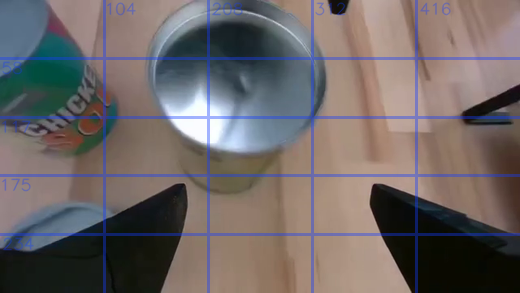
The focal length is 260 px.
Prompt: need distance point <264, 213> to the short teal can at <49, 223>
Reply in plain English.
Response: The distance is about 11.9 cm.

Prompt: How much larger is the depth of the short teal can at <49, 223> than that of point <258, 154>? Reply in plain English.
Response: The short teal can at <49, 223> is farther by 3.5 cm.

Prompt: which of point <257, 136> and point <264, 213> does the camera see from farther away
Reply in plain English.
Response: I think point <264, 213>.

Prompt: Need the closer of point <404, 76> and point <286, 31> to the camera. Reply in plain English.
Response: That's point <286, 31>.

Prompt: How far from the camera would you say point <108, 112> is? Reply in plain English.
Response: Its depth is about 16.9 cm.

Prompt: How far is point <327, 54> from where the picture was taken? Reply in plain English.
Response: 22.7 cm from the camera.

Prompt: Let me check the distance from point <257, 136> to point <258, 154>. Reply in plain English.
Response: roughly 0.6 cm

